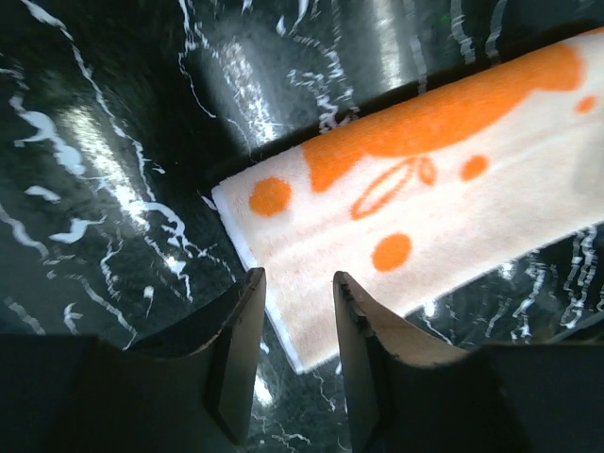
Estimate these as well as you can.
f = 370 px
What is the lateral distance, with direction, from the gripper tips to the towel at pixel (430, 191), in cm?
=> 7.1 cm to the right.
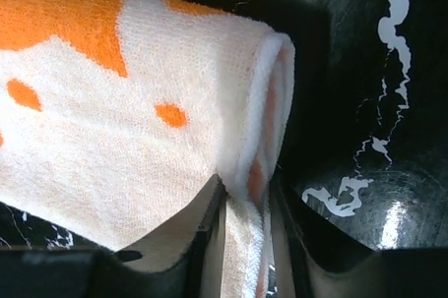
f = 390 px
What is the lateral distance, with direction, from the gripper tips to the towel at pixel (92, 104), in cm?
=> 5.8 cm to the left.
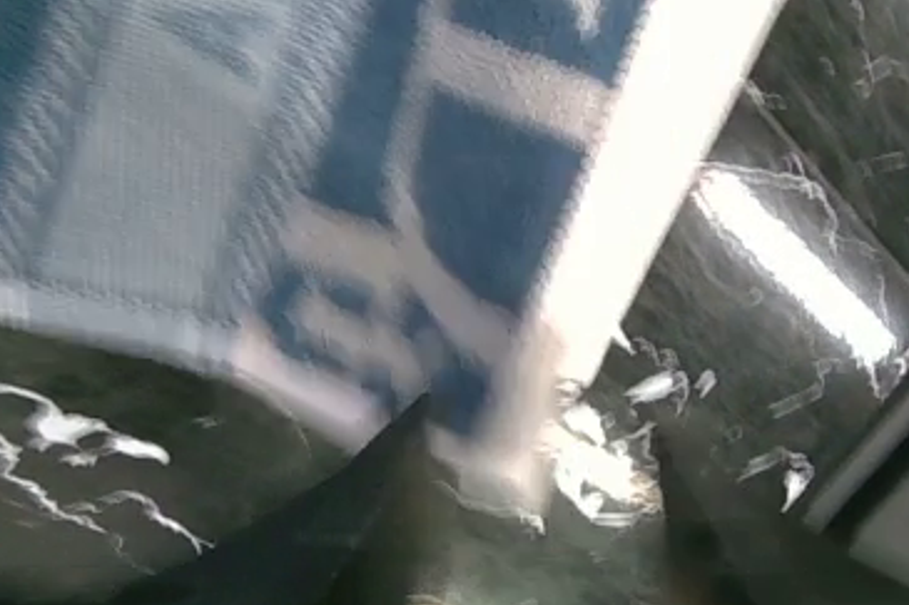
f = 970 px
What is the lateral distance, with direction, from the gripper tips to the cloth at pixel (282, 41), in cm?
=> 4.5 cm to the left.
